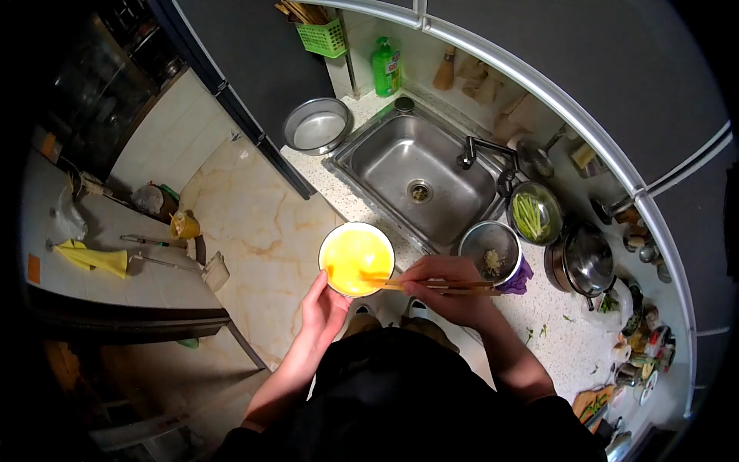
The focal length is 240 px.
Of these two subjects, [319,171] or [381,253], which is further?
[319,171]

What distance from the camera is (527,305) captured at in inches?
26.10

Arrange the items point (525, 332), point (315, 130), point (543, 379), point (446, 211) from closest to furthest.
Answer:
point (543, 379), point (525, 332), point (315, 130), point (446, 211)

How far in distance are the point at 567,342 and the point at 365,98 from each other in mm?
1293

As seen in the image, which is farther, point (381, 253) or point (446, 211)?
point (446, 211)

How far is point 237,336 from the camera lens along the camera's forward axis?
1.356 m

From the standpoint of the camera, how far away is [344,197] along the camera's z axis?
2.619 feet

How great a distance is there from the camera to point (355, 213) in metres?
0.780

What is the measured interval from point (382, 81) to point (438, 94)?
0.770 ft

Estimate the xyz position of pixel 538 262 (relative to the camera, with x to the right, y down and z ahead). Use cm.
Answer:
(55.3, 13.8, 70.3)

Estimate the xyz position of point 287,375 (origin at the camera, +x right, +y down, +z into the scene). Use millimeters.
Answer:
(-161, 255, 316)

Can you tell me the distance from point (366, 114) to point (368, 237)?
0.693 metres

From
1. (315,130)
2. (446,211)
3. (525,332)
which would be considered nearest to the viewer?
(525,332)

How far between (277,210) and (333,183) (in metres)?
0.977

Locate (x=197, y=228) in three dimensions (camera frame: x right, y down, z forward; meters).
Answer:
(-1.532, 0.043, 1.530)

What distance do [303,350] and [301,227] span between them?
134.9 centimetres

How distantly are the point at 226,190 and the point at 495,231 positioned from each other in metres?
2.002

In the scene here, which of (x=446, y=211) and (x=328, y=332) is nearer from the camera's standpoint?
(x=328, y=332)

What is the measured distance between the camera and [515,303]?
0.668m

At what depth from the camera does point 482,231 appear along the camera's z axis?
2.417ft

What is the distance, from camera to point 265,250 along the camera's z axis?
59.58 inches

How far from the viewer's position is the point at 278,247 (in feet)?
5.014

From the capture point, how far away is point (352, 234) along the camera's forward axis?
0.383m
